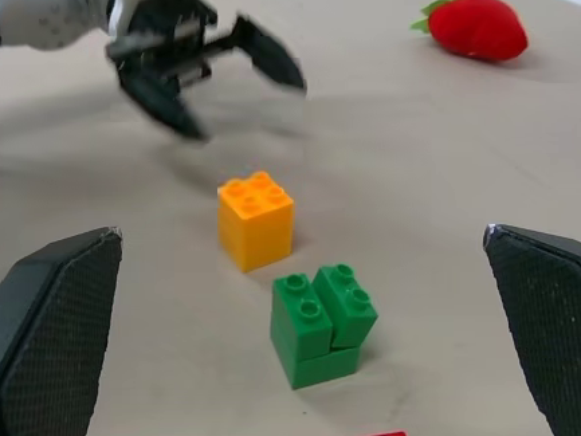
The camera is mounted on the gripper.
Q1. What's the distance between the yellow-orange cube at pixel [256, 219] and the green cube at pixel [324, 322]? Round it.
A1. 7 centimeters

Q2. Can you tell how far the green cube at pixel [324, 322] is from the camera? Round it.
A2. Somewhere near 21 centimeters.

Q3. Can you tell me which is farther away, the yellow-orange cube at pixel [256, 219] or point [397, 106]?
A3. Point [397, 106], by depth.

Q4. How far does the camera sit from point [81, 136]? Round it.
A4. Roughly 38 centimeters.

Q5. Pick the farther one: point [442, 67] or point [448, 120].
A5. Point [442, 67] is farther.

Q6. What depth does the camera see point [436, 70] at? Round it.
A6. Estimated at 51 centimeters.

